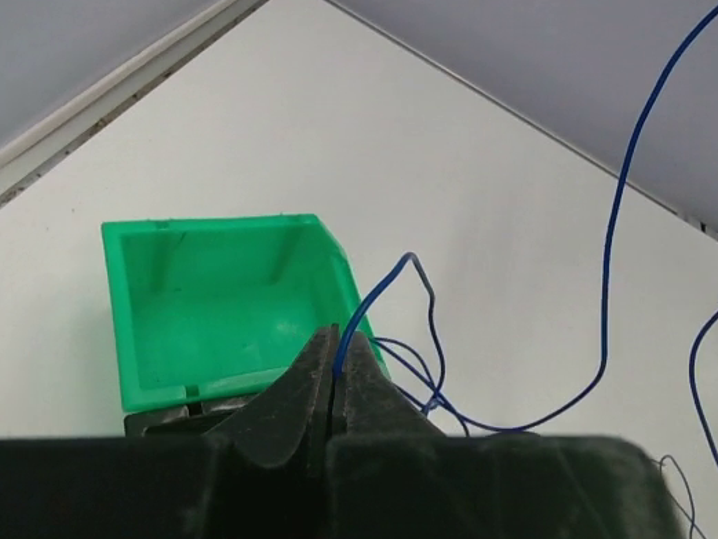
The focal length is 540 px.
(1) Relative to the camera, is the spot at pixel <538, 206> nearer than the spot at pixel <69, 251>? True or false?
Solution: False
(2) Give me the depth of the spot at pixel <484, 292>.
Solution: Approx. 51.2 cm
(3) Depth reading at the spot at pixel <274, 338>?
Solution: Approx. 40.6 cm
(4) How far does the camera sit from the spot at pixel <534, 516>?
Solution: Approx. 3.0 cm
